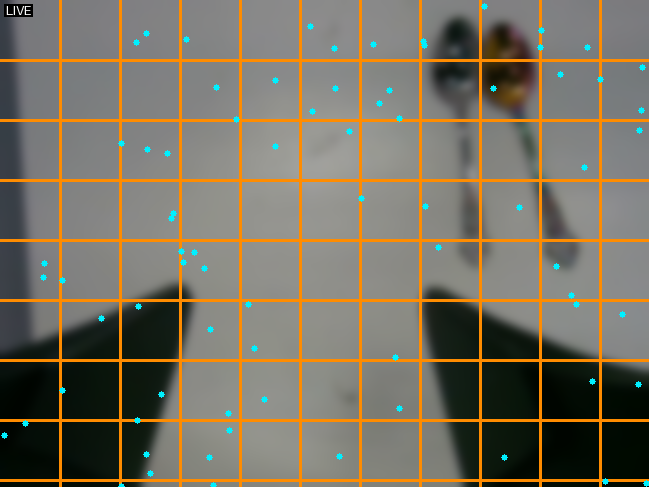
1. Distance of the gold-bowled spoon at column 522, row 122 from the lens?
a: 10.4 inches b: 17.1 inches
a
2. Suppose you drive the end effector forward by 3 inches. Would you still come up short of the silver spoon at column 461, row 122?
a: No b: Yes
b
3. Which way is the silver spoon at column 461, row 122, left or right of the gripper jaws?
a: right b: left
a
